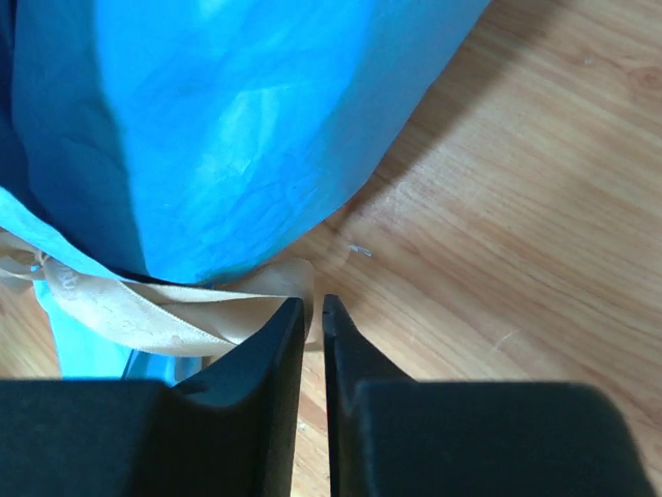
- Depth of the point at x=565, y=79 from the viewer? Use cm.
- Approximately 12.0 centimeters.
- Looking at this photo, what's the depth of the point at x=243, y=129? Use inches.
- Approximately 3.8 inches.
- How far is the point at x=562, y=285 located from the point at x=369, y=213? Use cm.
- Approximately 6.7 centimeters.
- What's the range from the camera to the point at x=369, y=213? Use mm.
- Approximately 162 millimeters.
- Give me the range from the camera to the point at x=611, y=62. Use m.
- Approximately 0.113 meters.
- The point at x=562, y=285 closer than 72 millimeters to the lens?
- No.
